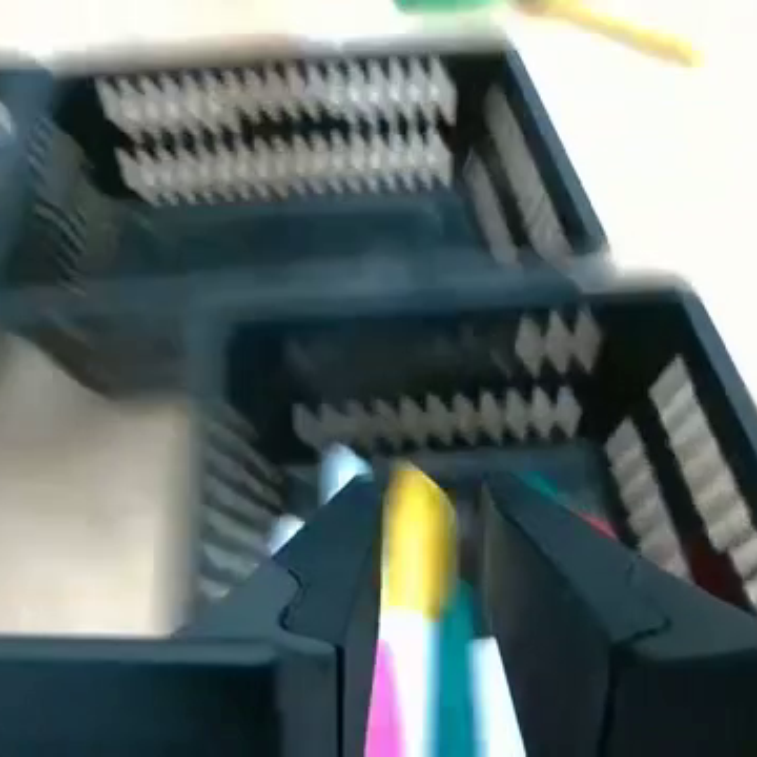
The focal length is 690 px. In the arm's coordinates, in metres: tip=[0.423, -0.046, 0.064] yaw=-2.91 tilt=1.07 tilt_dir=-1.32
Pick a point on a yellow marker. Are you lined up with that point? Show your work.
Yellow marker: pixel (415, 516)
Where the gripper would land, going straight down: (415, 617)
Gap right in the image: about 0.002 m
Gap up in the image: about 0.024 m
Image right, in the arm's axes = (cos(yaw), sin(yaw)) = (cos(-2.91), sin(-2.91)) = (-0.973, -0.230)
Image up, in the arm's axes = (-sin(yaw), cos(yaw)) = (0.230, -0.973)
Move = gap right * image right + gap up * image up = 0.002 * (-0.973, -0.230) + 0.024 * (0.230, -0.973) = (0.004, -0.024) m
Target = tip + move = (0.423, -0.046) + (0.004, -0.024) = (0.427, -0.070) m
Length of the move = sqrt(0.004^2 + (-0.024)^2) = 0.024 m
Lined up (within 0.02 m)? 0.024 >= 0.02, so no
